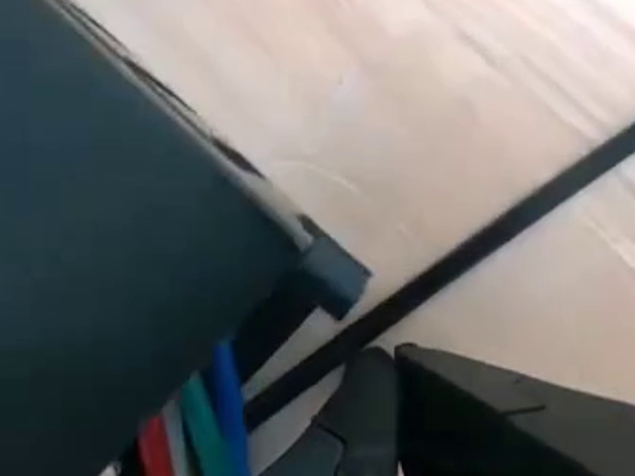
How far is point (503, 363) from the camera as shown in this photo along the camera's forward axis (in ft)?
0.360

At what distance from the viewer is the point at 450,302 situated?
0.110 meters

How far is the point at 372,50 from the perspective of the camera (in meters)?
0.111

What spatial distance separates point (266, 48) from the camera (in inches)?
4.41

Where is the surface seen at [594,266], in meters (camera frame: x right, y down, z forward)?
(0.050, 0.005, 0.109)

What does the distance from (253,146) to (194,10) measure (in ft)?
0.087

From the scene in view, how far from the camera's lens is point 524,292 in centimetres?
10.9

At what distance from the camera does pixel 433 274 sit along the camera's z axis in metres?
0.111

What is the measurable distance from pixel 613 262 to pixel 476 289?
0.082 ft

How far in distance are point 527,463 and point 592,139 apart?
2.84 inches

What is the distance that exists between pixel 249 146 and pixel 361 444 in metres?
0.065

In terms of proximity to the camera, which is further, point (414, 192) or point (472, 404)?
point (414, 192)

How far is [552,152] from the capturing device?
109 mm

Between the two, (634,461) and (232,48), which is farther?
(232,48)

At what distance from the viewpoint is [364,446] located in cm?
6.3

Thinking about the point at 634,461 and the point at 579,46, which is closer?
the point at 634,461

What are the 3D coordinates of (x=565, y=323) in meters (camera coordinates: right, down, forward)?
(0.045, 0.015, 0.109)
